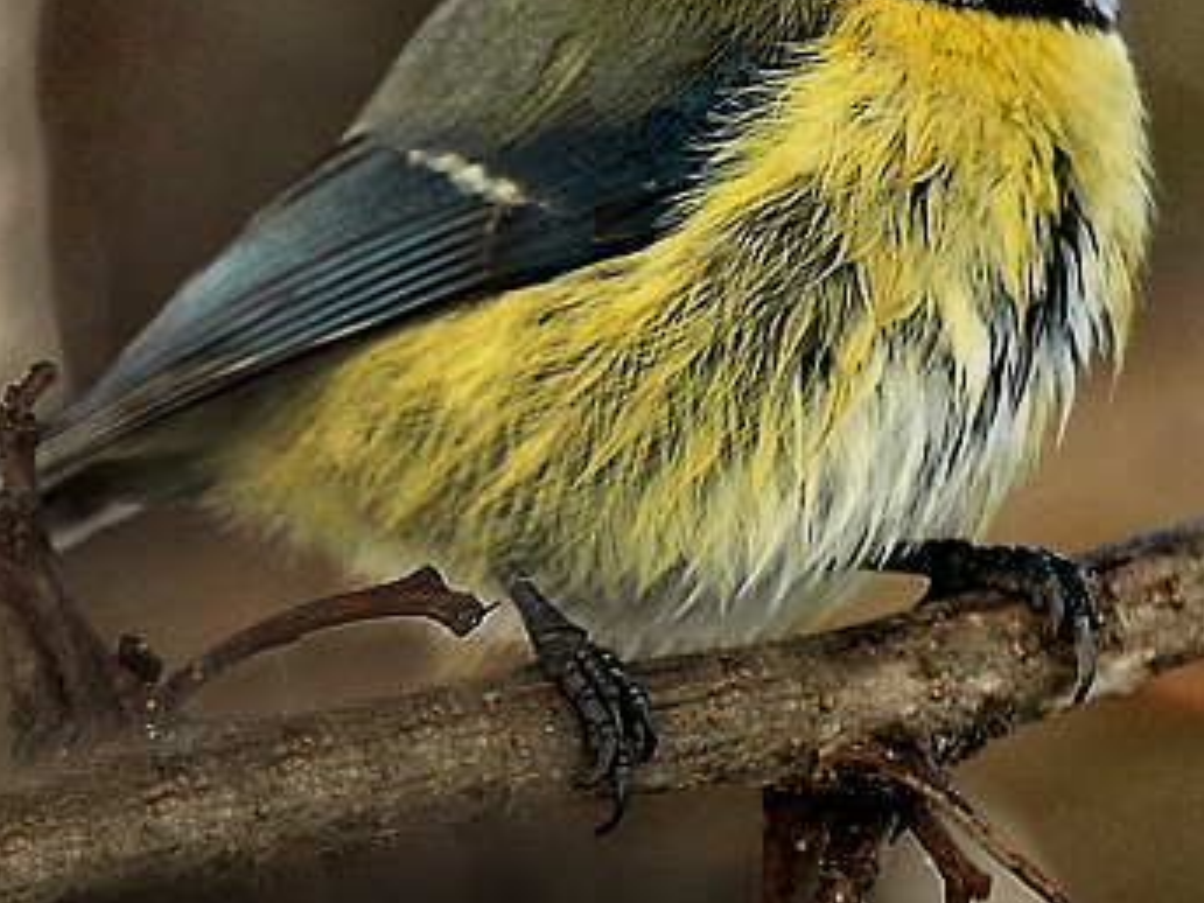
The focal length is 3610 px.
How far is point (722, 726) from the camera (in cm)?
22.1
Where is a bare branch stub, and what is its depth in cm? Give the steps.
Position in the image: (323, 621)
Endpoints: (155, 687), (481, 600)
Size in pixels = √((481 - 155)² + (687 - 600)²) = 337 px
Physical size ≈ 1.9 cm
Depth = focal length × physical size / size in pixels = 3610 × 1.9 / 337 = 20.4 cm
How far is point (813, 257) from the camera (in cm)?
23.3
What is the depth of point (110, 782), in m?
0.208
